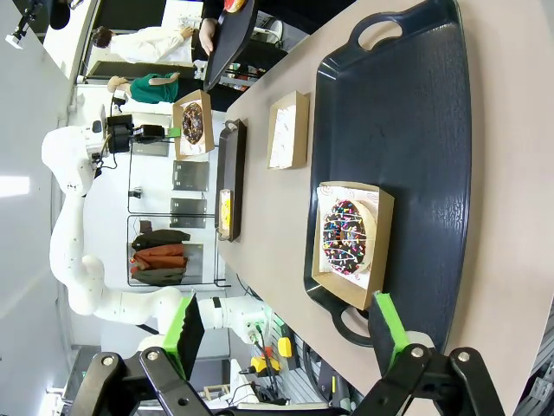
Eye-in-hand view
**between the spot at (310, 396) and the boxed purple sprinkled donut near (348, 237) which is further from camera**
spot at (310, 396)

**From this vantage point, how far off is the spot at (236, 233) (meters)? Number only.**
0.958

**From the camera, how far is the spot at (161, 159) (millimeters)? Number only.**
3895

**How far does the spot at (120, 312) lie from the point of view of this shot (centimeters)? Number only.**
93.7

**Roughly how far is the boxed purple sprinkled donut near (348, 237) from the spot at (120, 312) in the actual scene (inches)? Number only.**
35.1

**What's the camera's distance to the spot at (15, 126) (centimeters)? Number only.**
198.1

